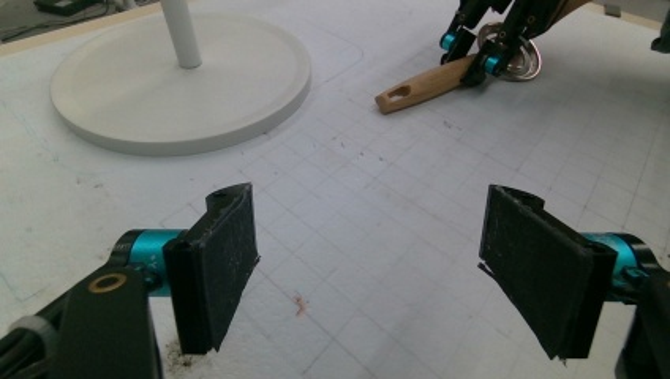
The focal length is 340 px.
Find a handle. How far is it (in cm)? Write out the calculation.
Position in the image: (427, 84)
Endpoints: (422, 73), (433, 96)
Size in pixels = sqrt((433 - 422)^2 + (96 - 73)^2) = 25 px
True size: about 2.1 cm
Distance from the camera = focal length * true size / size in pixels = 340 * 2.1 / 25 = 28.6 cm
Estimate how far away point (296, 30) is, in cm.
37.2
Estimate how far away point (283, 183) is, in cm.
22.7
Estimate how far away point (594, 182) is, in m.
0.245
